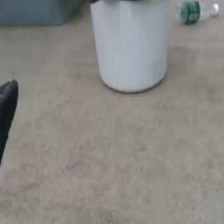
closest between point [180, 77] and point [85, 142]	point [85, 142]
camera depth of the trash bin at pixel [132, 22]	74.5 centimeters
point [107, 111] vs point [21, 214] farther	point [107, 111]
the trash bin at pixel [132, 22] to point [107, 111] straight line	17.8 centimeters
